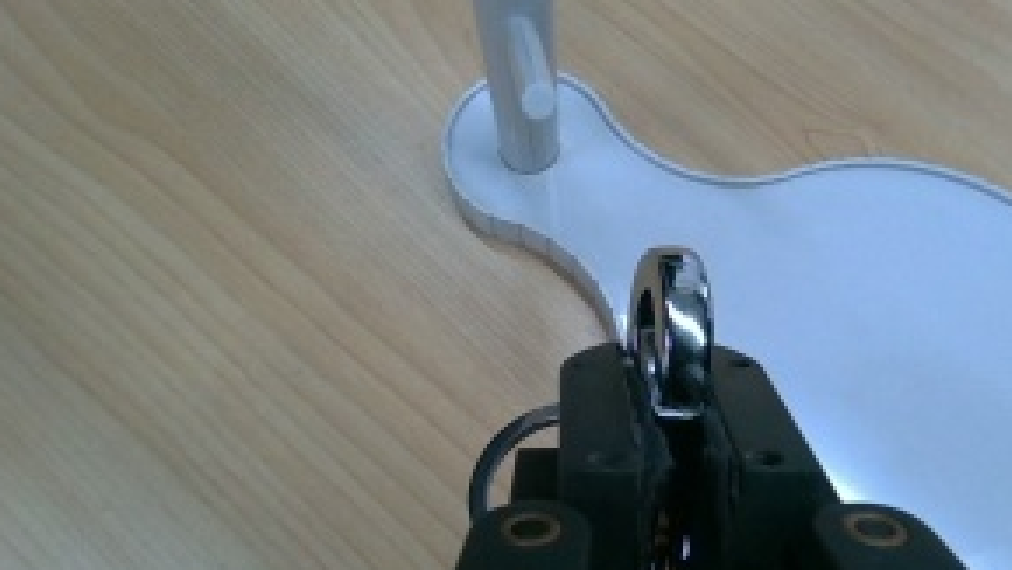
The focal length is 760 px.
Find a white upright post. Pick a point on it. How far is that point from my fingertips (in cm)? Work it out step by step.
Where the fingertips would meet: at (650, 407), depth ~ 11.2 cm
White upright post: at (509, 50), depth ~ 18.9 cm
Ahead = object depth - fingertip depth = 18.9 - 11.2 = 7.7 cm
Right of the fingertips ~ -2.9 cm
Down from the fingertips ~ -8.4 cm
Total distance = sqrt(ahead**2 + right**2 + down**2) = sqrt(7.7**2 + (-2.9)**2 + (-8.4)**2) = 11.8 cm
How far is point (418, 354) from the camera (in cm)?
24.8
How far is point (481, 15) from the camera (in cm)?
18.4
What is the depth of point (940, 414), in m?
0.233
